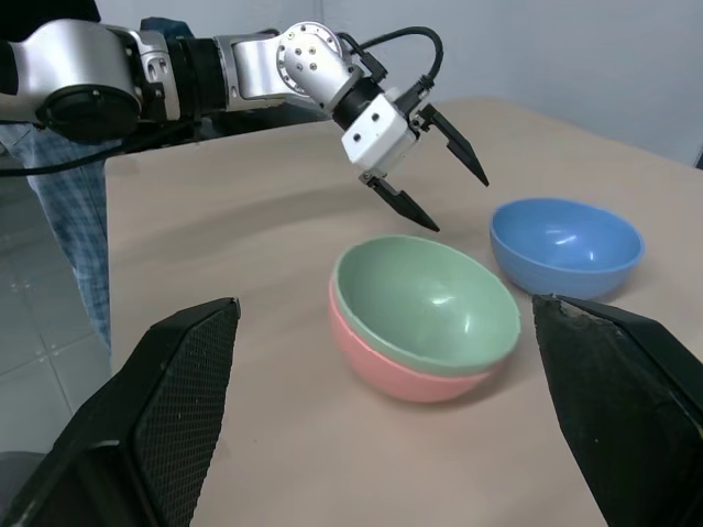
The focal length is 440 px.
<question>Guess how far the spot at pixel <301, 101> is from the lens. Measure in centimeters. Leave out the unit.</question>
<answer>38.7</answer>
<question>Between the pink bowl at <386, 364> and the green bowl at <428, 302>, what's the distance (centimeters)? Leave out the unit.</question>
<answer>10.9</answer>
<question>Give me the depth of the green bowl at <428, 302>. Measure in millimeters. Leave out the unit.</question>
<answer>353</answer>
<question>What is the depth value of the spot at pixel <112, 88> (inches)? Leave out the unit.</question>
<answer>11.6</answer>
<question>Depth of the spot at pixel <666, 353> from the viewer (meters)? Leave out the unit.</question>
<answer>0.067</answer>
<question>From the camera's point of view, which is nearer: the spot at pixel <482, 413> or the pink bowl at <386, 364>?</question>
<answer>pink bowl at <386, 364></answer>
